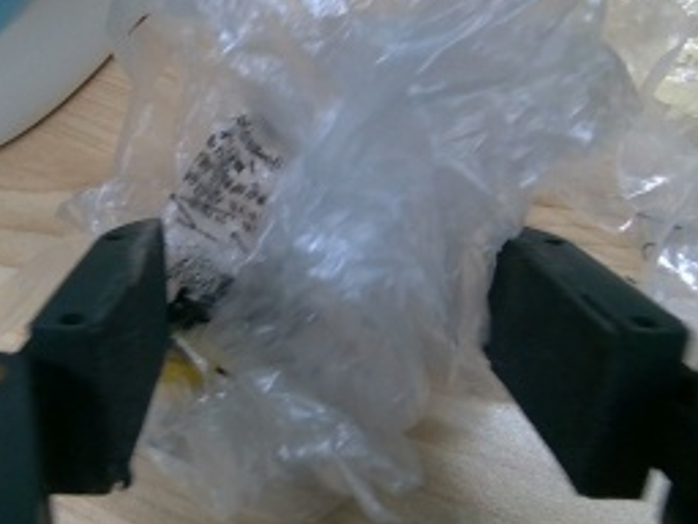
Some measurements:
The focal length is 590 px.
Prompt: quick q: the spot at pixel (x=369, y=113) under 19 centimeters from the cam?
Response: Yes

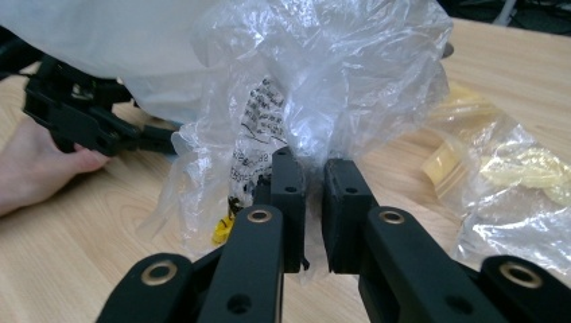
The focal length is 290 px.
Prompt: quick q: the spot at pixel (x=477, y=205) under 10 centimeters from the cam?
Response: No

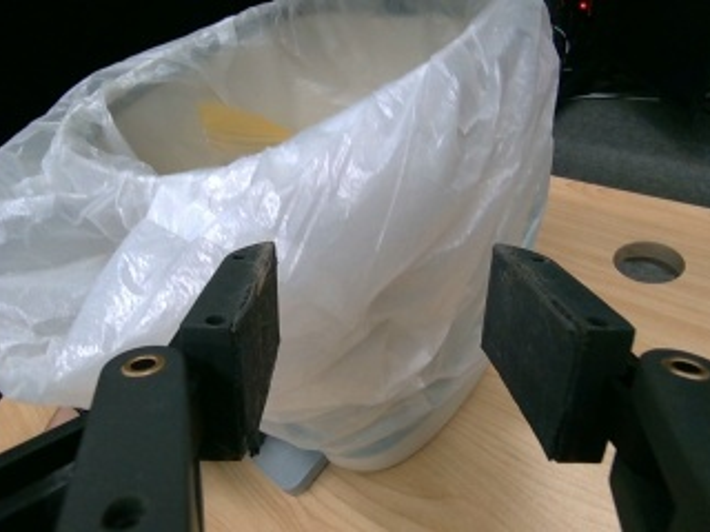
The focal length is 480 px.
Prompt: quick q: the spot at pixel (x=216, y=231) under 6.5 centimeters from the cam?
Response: No

